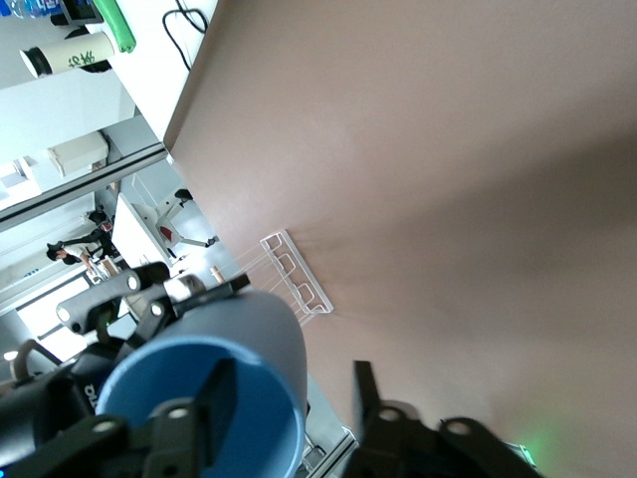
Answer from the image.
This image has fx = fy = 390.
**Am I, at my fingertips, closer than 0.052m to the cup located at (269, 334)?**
yes

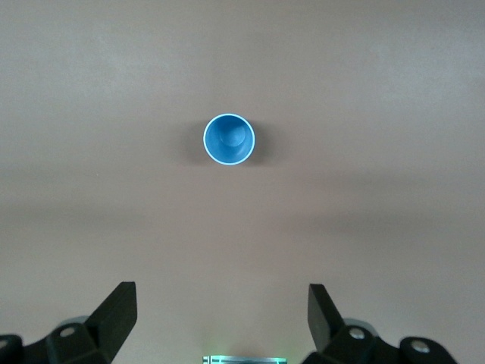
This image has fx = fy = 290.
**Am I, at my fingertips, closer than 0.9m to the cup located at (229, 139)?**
yes

